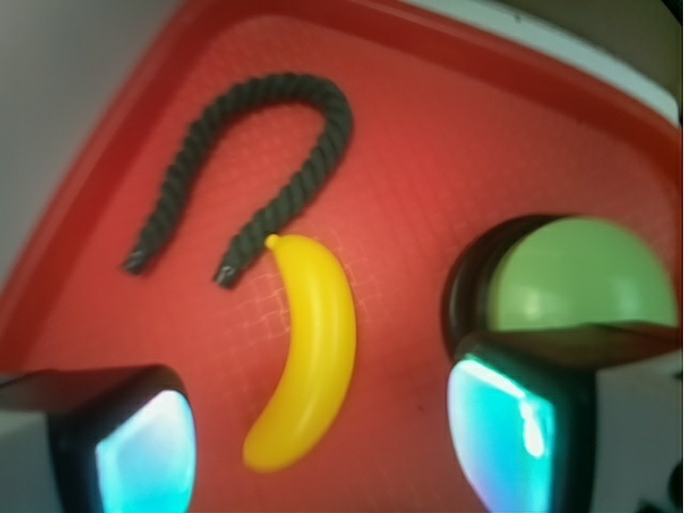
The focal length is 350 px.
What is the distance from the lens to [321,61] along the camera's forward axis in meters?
0.179

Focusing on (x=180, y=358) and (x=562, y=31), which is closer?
(x=180, y=358)

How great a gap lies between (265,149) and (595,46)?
0.657 feet

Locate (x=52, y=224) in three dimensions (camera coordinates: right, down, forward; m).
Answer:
(-0.125, -0.017, 0.154)

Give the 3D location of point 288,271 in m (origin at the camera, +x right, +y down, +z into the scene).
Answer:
(-0.015, 0.004, 0.142)

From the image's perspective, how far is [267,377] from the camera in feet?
0.490

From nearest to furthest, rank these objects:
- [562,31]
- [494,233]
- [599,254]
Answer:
[599,254], [494,233], [562,31]

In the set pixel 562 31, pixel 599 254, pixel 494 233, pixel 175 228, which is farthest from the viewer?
pixel 562 31

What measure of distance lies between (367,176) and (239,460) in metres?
0.136

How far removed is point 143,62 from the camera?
0.566 feet

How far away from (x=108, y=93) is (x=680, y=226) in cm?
29.5

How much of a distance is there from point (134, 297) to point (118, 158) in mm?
69

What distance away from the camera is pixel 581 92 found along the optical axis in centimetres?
15.9

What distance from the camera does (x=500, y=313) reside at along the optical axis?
118mm

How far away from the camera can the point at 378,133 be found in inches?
6.68

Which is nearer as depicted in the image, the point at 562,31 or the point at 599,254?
the point at 599,254

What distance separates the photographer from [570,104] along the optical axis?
0.541ft

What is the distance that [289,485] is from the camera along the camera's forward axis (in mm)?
141

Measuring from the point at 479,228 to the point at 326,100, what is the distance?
92 millimetres

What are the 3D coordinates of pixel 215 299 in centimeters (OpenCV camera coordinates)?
(-4.9, 1.7, 15.6)

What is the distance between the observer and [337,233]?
6.31 inches

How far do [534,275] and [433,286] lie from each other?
4.4 cm

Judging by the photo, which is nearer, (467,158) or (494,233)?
(494,233)
